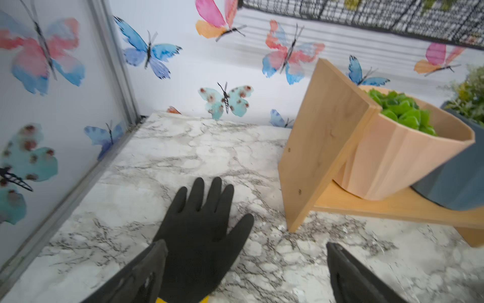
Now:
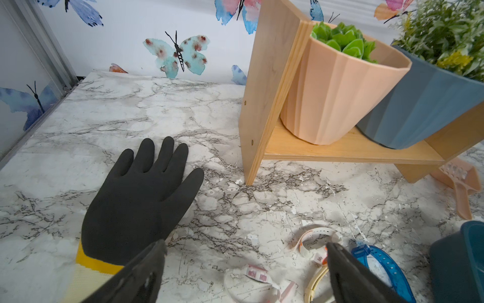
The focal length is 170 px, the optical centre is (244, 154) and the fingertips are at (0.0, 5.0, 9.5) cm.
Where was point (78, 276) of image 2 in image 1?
out of view
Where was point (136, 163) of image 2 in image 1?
[190, 201]
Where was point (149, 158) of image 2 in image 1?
[200, 197]
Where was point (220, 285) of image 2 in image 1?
out of view
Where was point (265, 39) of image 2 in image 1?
[320, 104]
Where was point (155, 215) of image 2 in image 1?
[209, 256]
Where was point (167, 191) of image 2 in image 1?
[218, 232]
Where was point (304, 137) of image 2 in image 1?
[353, 191]
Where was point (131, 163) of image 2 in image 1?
[185, 200]
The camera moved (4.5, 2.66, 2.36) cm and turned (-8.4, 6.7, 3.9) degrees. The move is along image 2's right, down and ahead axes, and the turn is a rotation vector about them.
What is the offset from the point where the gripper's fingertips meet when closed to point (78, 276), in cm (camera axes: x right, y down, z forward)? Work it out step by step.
Same point in image 1: out of view, so can't triangulate
Depth ≈ 17.4 cm
Right of the camera ≈ -17.1 cm
Down from the camera ≈ 11.7 cm
From the fingertips = (right, down, depth) - fingertips = (-17.1, 11.7, 17.4) - (0.0, 5.0, 9.5) = (-17.1, 6.7, 7.9) cm
Between the fingers? no
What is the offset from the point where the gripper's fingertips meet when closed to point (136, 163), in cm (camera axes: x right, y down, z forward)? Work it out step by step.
Same point in image 1: (190, 201)
Lens distortion: small
Corrected for the turn = (190, 201) rotated by (8.4, -6.7, -3.9) degrees = (172, 181)
Shift in x = 172 - 136 = 36 px
Pixels from centre = 172 - 244 = -72 px
Depth = (focal length * move right - pixels from centre * move ahead) / shift = (170 * 4.5 - (-72) * 2.36) / 36 = (765 - (-169.92)) / 36 = 934.92 / 36 = 26.0 cm
Right of the camera = (x - centre x) * depth / focal length = (136 - 244) * 26.0 / 170 = -16.5 cm
Down from the camera = (y - centre y) * depth / focal length = (163 - 154) * 26.0 / 170 = 1.4 cm
From the fingertips = (right, down, depth) - fingertips = (-16.5, 1.4, 26.0) - (0.0, 5.0, 9.5) = (-16.5, -3.6, 16.5) cm
Between the fingers? no
